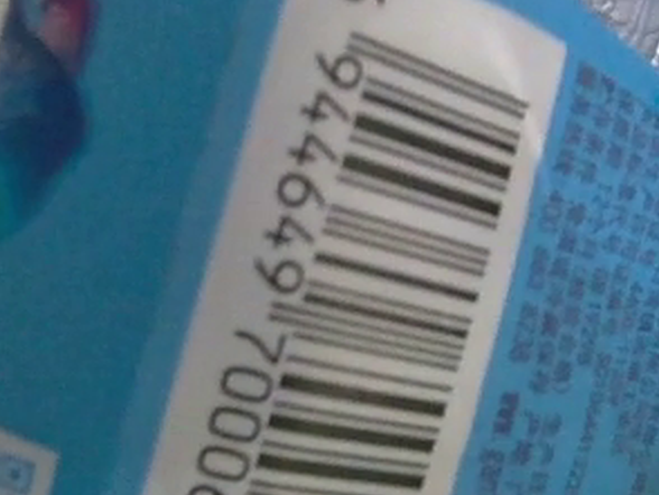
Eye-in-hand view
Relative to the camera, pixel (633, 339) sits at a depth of 73 mm.
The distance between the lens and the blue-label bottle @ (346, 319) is 57 mm.
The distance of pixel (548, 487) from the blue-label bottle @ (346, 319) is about 26 mm.
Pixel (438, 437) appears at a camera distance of 63 mm.
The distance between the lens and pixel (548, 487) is 71 mm.
